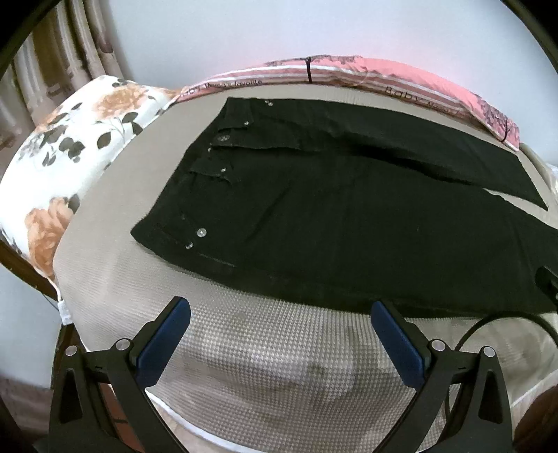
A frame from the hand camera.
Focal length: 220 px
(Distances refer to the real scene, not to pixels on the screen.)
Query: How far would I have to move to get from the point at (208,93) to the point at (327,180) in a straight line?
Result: I get 47.5 cm.
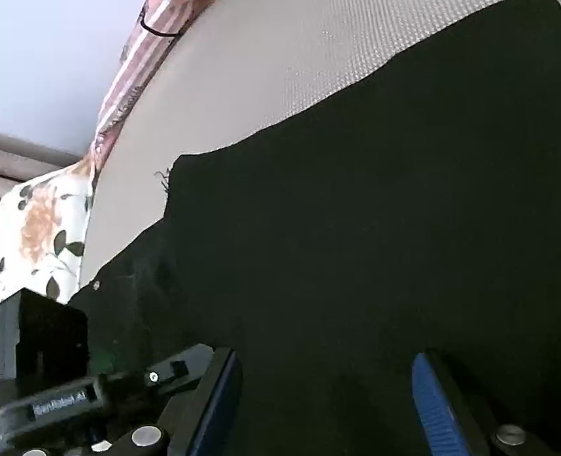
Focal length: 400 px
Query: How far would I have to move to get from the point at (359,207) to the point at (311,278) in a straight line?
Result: I get 3.6 cm.
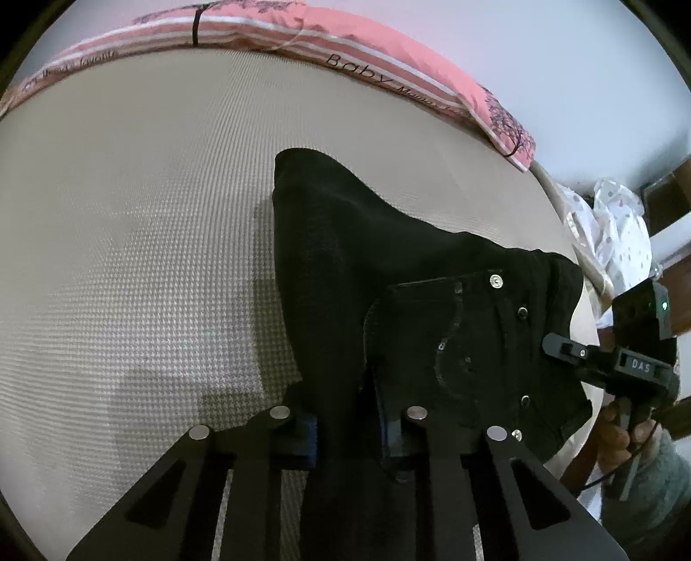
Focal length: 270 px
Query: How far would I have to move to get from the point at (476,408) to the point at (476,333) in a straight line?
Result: I get 4.6 cm.
